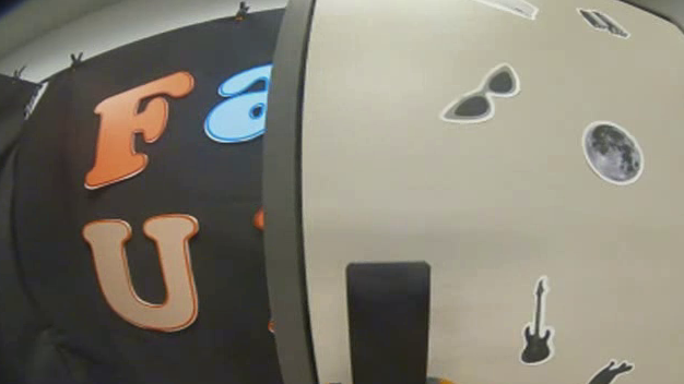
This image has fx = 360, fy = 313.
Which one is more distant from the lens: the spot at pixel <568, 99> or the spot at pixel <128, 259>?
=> The spot at pixel <128, 259>
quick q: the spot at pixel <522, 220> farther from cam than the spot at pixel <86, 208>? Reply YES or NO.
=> NO
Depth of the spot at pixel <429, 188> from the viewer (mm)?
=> 165 mm
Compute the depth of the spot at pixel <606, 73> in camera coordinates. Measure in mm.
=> 161 mm
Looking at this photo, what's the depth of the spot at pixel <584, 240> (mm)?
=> 156 mm
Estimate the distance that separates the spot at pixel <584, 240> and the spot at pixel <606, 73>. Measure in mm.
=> 120 mm
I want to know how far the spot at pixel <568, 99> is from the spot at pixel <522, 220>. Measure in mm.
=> 84 mm
